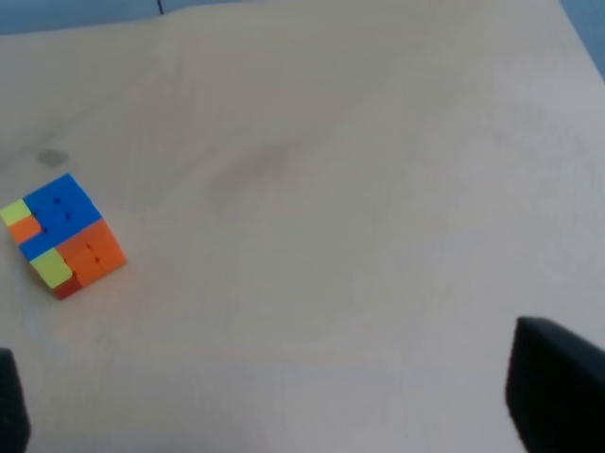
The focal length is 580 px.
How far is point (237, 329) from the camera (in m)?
0.406
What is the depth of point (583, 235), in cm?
43.9
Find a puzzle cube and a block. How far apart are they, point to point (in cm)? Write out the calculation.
Puzzle cube: at (61, 235), depth ≈ 39.2 cm
Block: at (49, 264), depth ≈ 39.4 cm
Gap across the image ≈ 2.2 cm
Depth gap = 39.4 − 39.2 = 0.2 cm
Distance = √(gap across the image² + depth gap²) = √(2.2² + 0.2²) = 2.2 cm
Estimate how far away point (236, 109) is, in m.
0.536
